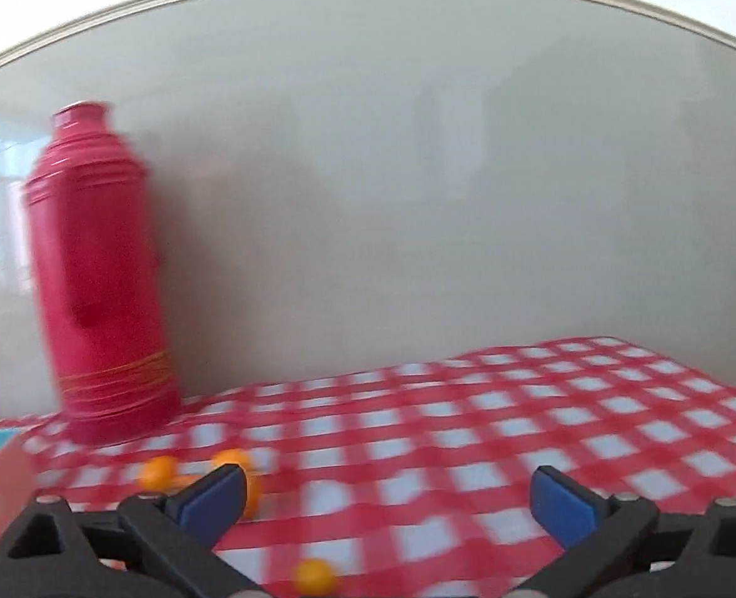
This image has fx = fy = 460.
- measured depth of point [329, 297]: 564 mm
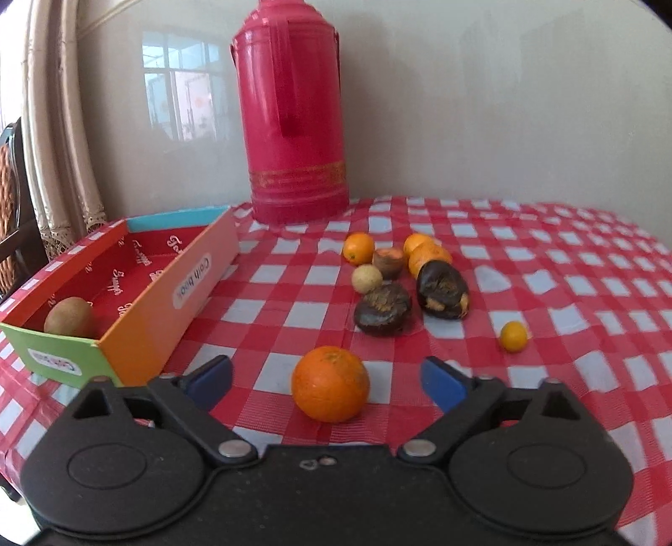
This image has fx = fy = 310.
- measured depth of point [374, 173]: 503 mm
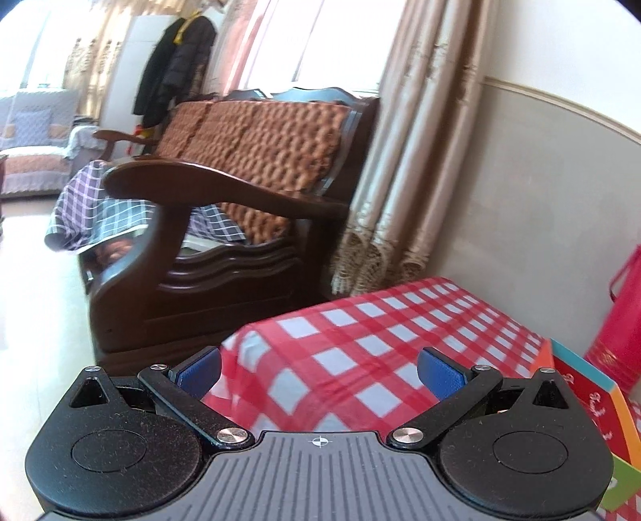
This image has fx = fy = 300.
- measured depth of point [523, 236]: 554 mm
